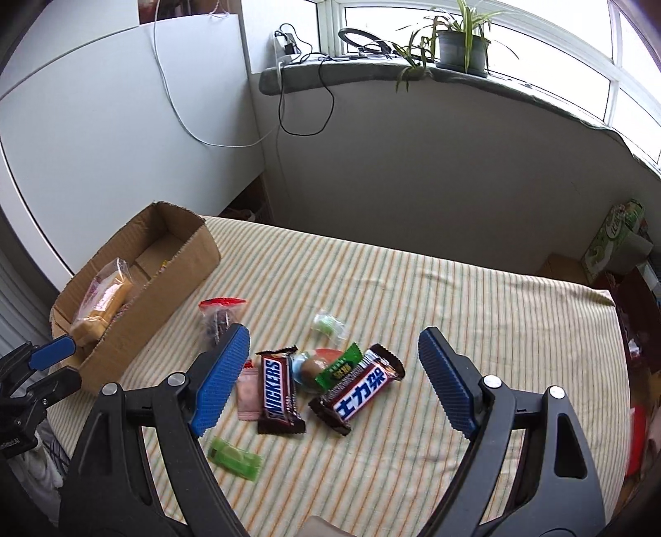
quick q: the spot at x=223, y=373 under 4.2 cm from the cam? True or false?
False
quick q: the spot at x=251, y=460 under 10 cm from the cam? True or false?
False
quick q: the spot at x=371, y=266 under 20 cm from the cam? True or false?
False
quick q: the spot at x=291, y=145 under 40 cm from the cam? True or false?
False
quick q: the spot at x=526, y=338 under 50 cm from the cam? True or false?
True
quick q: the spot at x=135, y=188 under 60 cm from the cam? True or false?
True
